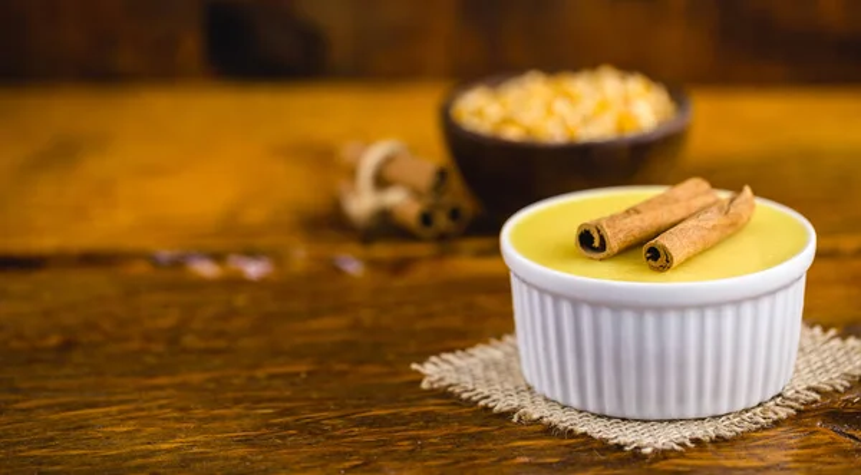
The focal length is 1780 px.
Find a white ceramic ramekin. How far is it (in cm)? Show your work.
Pixel: (656, 333)
Endpoints: (518, 330), (797, 339)
Apparent size = sqrt((797 - 518)^2 + (339 - 330)^2) = 279 px
True size: about 9.0 cm
Distance from the camera = focal length * true size / apparent size = 1780 * 9.0 / 279 = 57.4 cm
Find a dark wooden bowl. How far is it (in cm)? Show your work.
Pixel: (556, 161)
Endpoints: (455, 164), (679, 149)
Apparent size = sqrt((679 - 455)^2 + (164 - 149)^2) = 225 px
True size: about 9.2 cm
Distance from the camera = focal length * true size / apparent size = 1780 * 9.2 / 225 = 72.8 cm
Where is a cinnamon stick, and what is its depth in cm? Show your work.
Pixel: (645, 220)
Endpoints: (580, 248), (712, 190)
Apparent size = sqrt((712 - 580)^2 + (248 - 190)^2) = 144 px
True size: about 4.8 cm
Distance from the camera = focal length * true size / apparent size = 1780 * 4.8 / 144 = 59.3 cm
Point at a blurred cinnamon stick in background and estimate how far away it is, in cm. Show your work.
Pixel: (403, 170)
Endpoints: (342, 151), (448, 182)
Apparent size = sqrt((448 - 342)^2 + (182 - 151)^2) = 110 px
True size: about 4.7 cm
Distance from the camera = focal length * true size / apparent size = 1780 * 4.7 / 110 = 76.1 cm
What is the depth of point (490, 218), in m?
0.77
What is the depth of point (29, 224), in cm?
78.0
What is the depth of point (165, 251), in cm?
74.0
